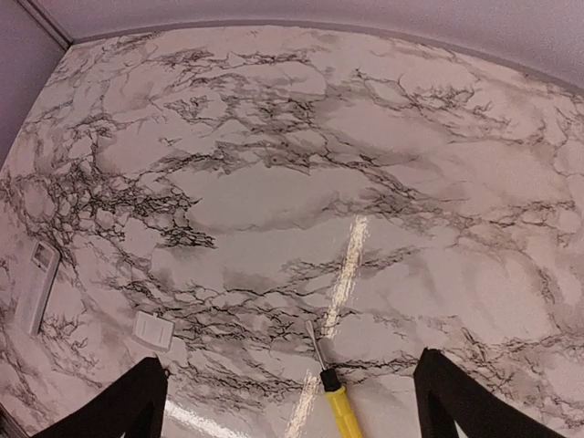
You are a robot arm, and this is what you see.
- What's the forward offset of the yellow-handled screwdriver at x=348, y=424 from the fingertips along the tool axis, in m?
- about 0.062 meters
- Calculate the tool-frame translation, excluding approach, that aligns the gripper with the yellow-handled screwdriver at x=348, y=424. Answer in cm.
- right by 5.2 centimeters; down by 17.3 centimeters
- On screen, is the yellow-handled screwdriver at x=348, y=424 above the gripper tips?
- no
